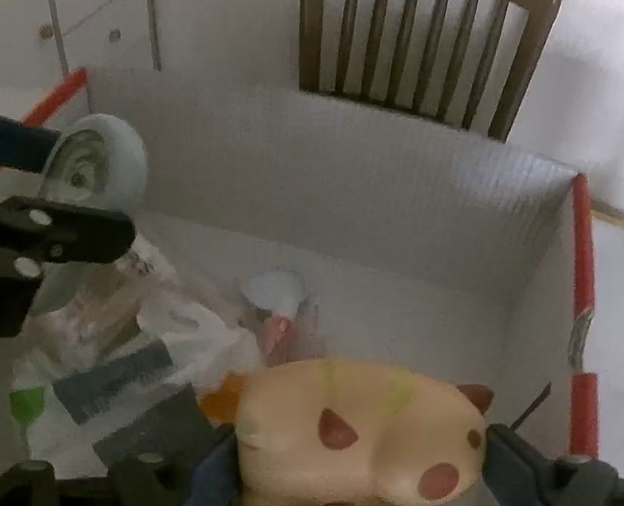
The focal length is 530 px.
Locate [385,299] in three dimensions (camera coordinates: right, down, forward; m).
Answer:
(0.040, 0.025, 0.292)

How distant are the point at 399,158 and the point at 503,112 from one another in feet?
2.139

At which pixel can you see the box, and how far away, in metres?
(400, 176), 0.280 metres

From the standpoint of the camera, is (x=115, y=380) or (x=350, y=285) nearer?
(x=115, y=380)

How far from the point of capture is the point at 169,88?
0.931 feet

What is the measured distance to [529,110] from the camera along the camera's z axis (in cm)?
93.7

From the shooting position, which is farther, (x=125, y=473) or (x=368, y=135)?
(x=368, y=135)

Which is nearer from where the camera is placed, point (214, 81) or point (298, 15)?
point (214, 81)

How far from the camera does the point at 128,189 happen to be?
0.637 ft

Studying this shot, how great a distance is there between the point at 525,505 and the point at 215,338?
0.114 m

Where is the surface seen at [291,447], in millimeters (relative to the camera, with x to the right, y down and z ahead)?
(-5, 42, 113)

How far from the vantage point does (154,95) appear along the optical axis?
289mm

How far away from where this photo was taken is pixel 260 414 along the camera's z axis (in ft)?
0.385

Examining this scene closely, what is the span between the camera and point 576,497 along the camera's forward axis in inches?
2.90

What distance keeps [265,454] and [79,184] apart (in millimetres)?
137

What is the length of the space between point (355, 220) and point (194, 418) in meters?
0.168

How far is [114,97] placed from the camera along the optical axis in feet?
0.969

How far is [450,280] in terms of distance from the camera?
29.3cm
